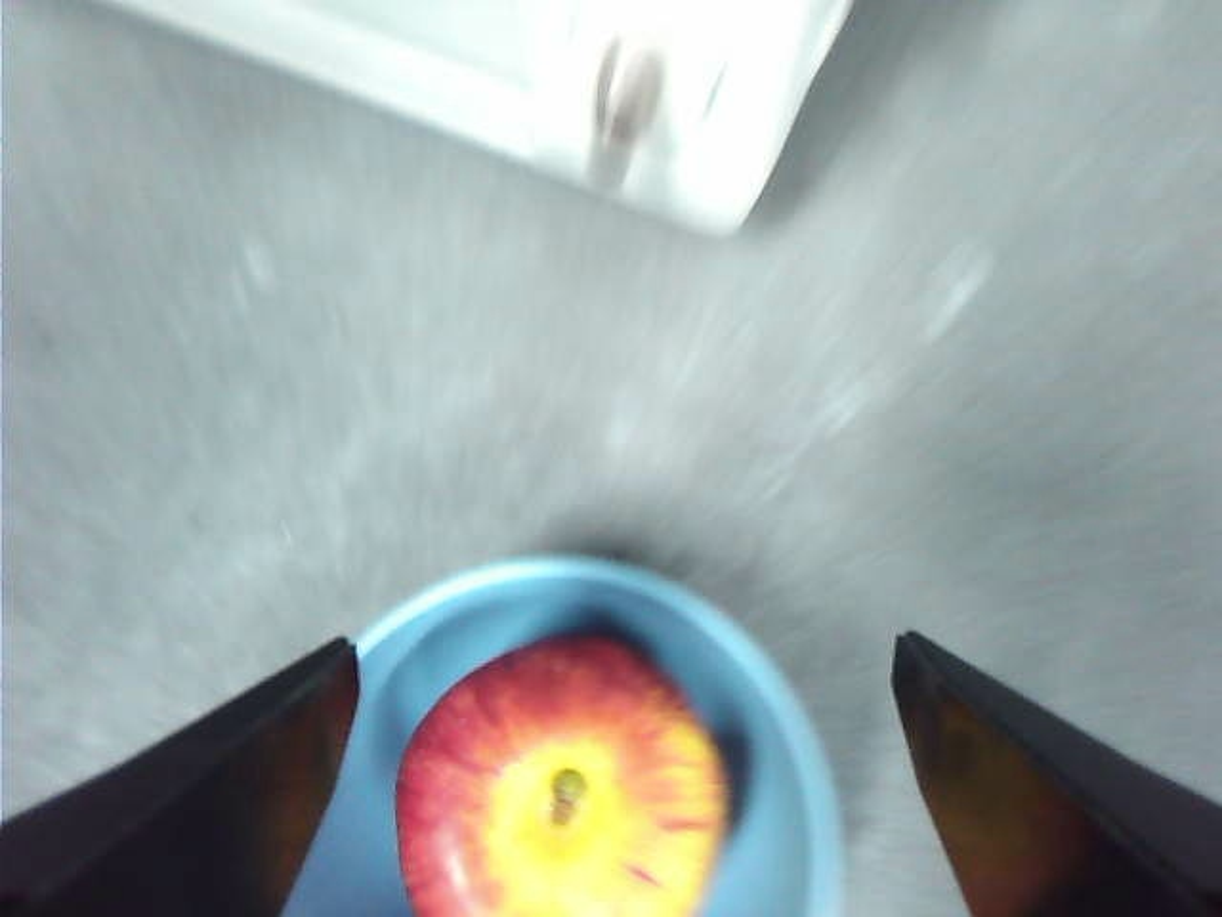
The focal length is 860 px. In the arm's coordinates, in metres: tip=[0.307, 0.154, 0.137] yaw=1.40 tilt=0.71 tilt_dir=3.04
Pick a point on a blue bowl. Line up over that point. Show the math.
Blue bowl: at (778, 870)
Going straight down, the gripper lands at: (643, 692)
Error right in the picture ≈ 0.028 m
Error up in the picture ≈ -0.036 m
Picture right, in the arm's axes = (cos(yaw), sin(yaw)) = (cos(1.40), sin(1.40)) = (0.170, 0.985)
Picture up, in the arm's axes = (-sin(yaw), cos(yaw)) = (-0.985, 0.170)
Move = error right * picture right + error up * picture up = 0.028 * (0.170, 0.985) + (-0.036) * (-0.985, 0.170) = (0.040, 0.021) m
New position = tip + move = (0.307, 0.154) + (0.040, 0.021) = (0.347, 0.175) m
Distance to move = sqrt(0.040^2 + 0.021^2) = 0.045 m
Lined up before moving (within 0.02 m)? 0.045 >= 0.02, so no
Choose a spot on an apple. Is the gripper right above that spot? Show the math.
Apple: at (562, 791)
Going straight down, the gripper lands at: (643, 692)
Error right in the picture ≈ -0.016 m
Error up in the picture ≈ -0.019 m
Picture right, in the arm's axes = (cos(yaw), sin(yaw)) = (cos(1.40), sin(1.40)) = (0.170, 0.985)
Picture up, in the arm's axes = (-sin(yaw), cos(yaw)) = (-0.985, 0.170)
Move = error right * picture right + error up * picture up = -0.016 * (0.170, 0.985) + (-0.019) * (-0.985, 0.170) = (0.016, -0.019) m
New position = tip + move = (0.307, 0.154) + (0.016, -0.019) = (0.323, 0.135) m
Distance to move = sqrt(0.016^2 + (-0.019)^2) = 0.025 m
Lined up (within 0.02 m)? 0.025 >= 0.02, so no
